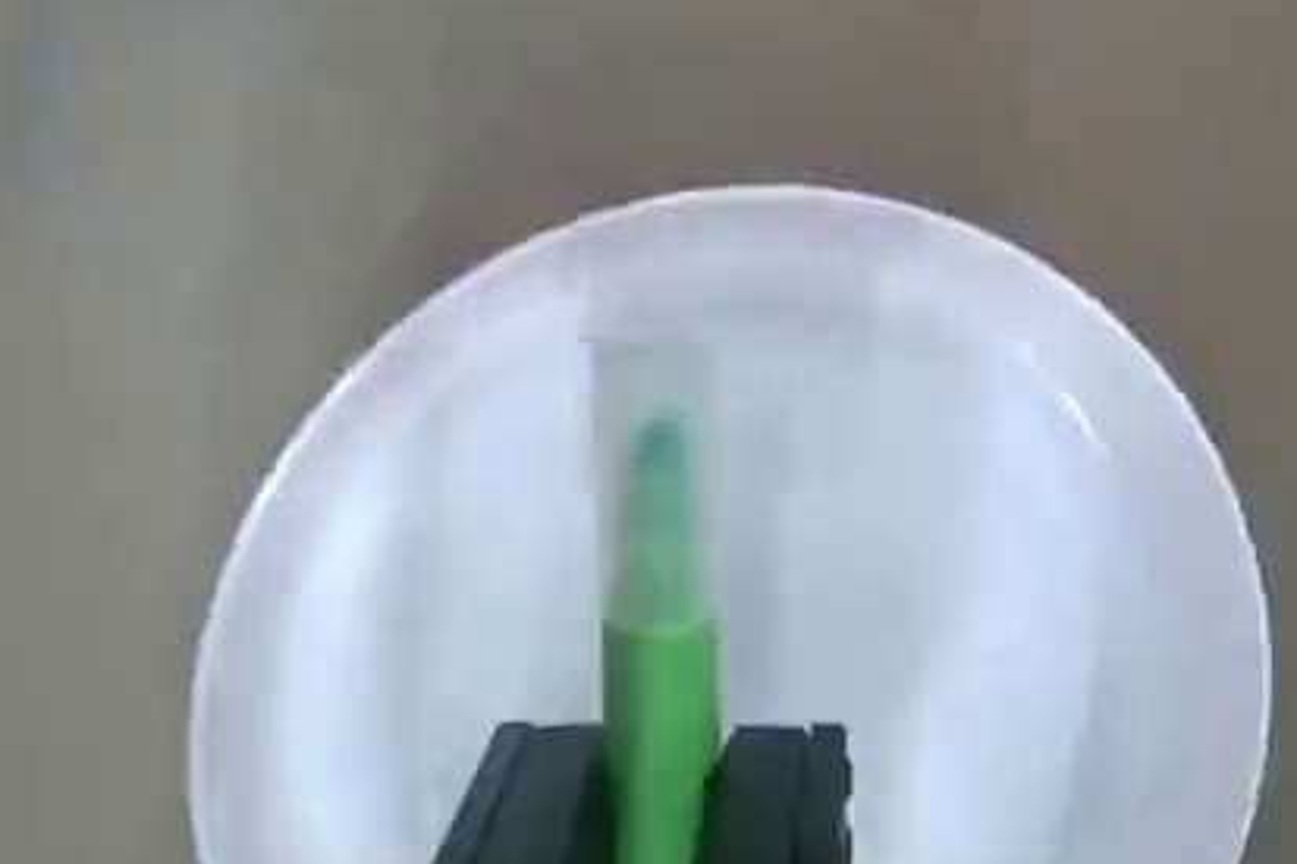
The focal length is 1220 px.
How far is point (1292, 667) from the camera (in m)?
0.24
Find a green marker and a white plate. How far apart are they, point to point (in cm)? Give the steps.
Green marker: pixel (661, 708), depth ≈ 14.2 cm
White plate: pixel (984, 551), depth ≈ 21.5 cm
Difference in the image plane ≈ 5.3 cm
Depth difference = 21.5 - 14.2 = 7.3 cm
Distance = √(difference in the image plane² + depth difference²) = √(5.3² + 7.3²) = 9.0 cm
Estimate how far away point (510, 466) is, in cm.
20.1
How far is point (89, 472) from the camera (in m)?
0.20
